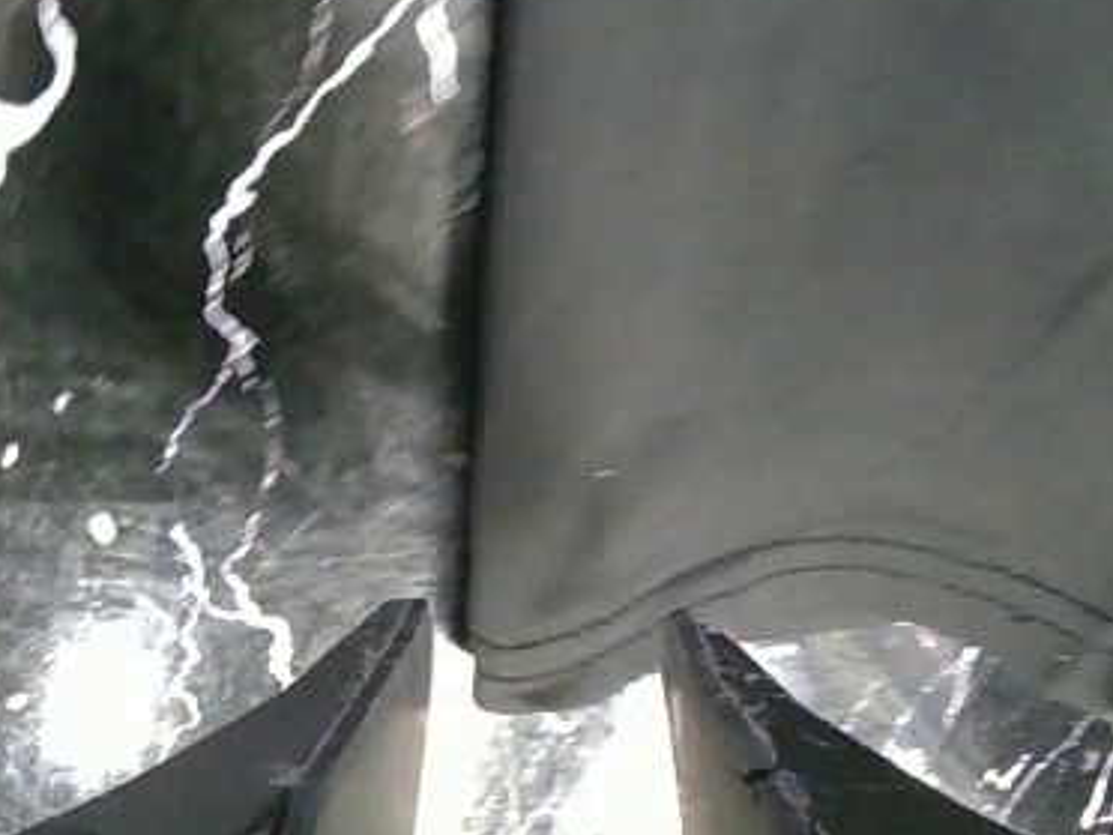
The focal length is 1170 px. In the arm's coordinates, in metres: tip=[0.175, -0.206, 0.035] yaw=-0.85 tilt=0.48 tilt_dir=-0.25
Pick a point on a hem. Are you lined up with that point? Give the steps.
Hem: at (842, 555)
Going straight down, the gripper lands at: (478, 531)
Gap right in the image ≈ 0.065 m
Gap up in the image ≈ -0.023 m
Image right, in the arm's axes = (cos(yaw), sin(yaw)) = (cos(-0.85), sin(-0.85)) = (0.660, -0.751)
Image up, in the arm's axes = (-sin(yaw), cos(yaw)) = (0.751, 0.660)
Move = gap right × image right + gap up × image up = 0.065 × (0.660, -0.751) + (-0.023) × (0.751, 0.660) = (0.026, -0.064) m
Target = tip + move = (0.175, -0.206) + (0.026, -0.064) = (0.201, -0.270) m
Length of the move = √(0.026² + (-0.064)²) = 0.069 m
Lined up (within 0.02 m)? 0.069 ≥ 0.02, so no
